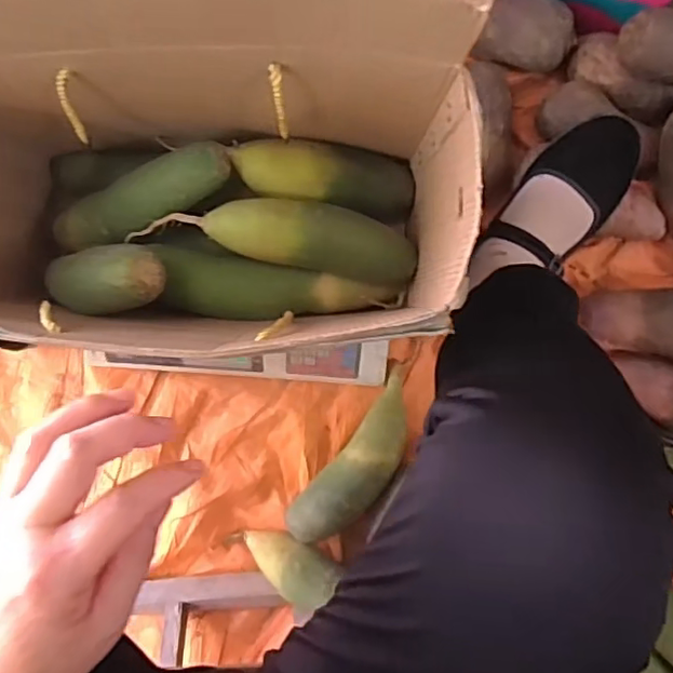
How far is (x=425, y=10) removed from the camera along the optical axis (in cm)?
29.4

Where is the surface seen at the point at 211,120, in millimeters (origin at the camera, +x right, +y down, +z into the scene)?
(-101, -174, 483)

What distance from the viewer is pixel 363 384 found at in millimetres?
704

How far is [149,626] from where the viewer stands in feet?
2.453

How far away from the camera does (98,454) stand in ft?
0.866

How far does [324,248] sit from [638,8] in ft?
1.333

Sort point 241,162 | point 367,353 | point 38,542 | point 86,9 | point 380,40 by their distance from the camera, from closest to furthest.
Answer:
1. point 38,542
2. point 86,9
3. point 380,40
4. point 241,162
5. point 367,353

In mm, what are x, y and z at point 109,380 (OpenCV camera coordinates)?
(-264, 51, 709)

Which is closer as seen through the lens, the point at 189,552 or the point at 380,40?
the point at 380,40

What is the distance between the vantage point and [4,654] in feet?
0.827

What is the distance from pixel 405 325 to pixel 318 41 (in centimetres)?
17.0

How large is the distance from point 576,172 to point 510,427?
0.399m

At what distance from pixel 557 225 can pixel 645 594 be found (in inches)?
15.02

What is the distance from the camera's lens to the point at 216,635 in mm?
740

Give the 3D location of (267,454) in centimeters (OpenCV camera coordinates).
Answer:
(-8.1, 13.1, 72.2)

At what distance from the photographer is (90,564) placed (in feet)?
0.836

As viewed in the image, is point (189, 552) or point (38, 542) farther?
point (189, 552)

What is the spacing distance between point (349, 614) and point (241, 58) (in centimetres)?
33.5

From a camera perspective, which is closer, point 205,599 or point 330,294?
point 330,294

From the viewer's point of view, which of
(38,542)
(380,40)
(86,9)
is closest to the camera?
(38,542)

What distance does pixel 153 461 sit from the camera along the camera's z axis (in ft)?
2.356

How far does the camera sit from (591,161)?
0.606 metres

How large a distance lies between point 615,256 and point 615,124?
0.175 m
